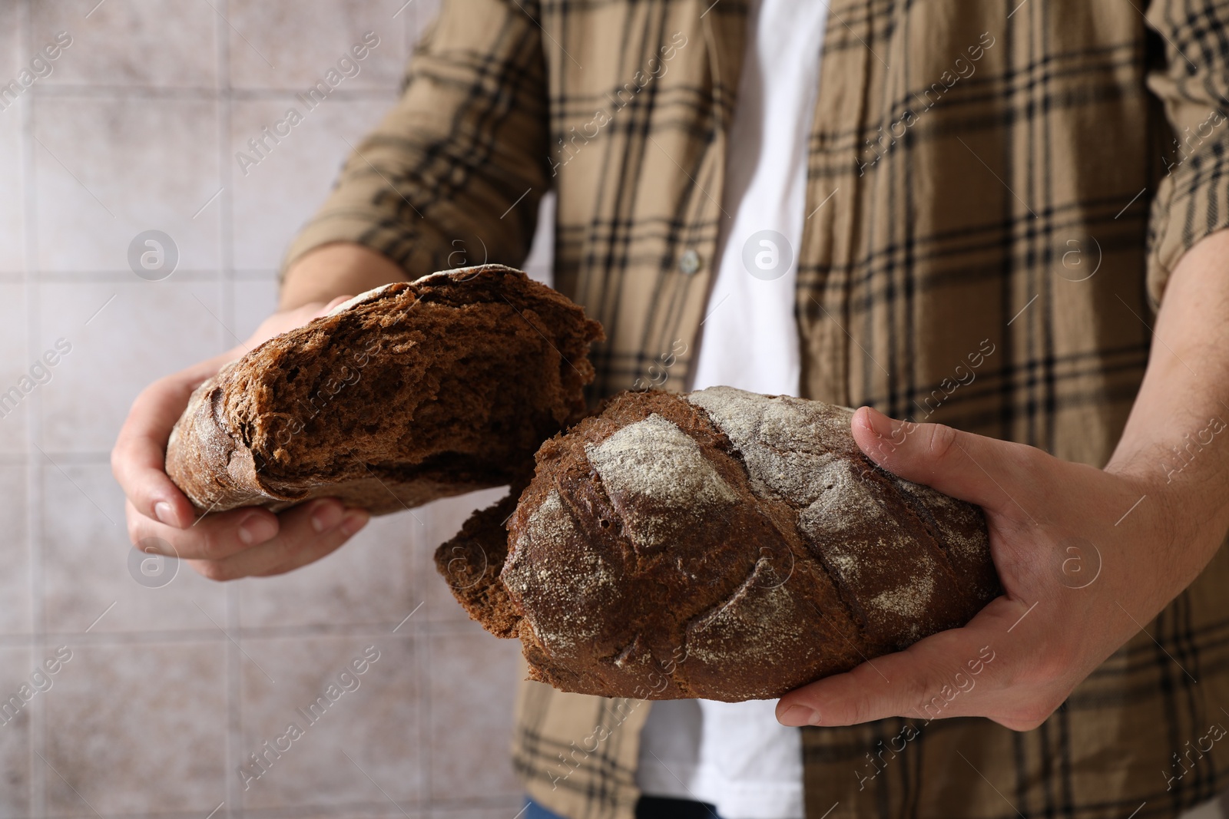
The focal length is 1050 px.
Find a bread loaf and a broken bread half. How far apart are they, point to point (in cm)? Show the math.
Bread loaf: pixel (717, 549), depth ≈ 34.8 cm
Broken bread half: pixel (391, 397), depth ≈ 39.3 cm
Gap in the image plane ≈ 12.9 cm
Depth gap = 39.3 − 34.8 = 4.5 cm
Distance = √(gap in the image plane² + depth gap²) = √(12.9² + 4.5²) = 13.7 cm
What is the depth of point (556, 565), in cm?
35.0
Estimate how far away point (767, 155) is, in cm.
55.8
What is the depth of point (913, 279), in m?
0.518
